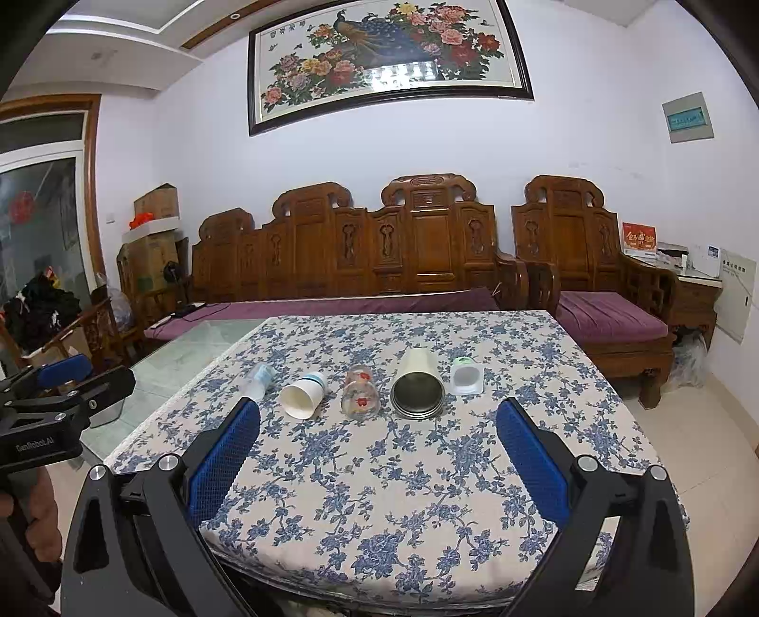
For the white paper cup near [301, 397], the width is 61 millimeters.
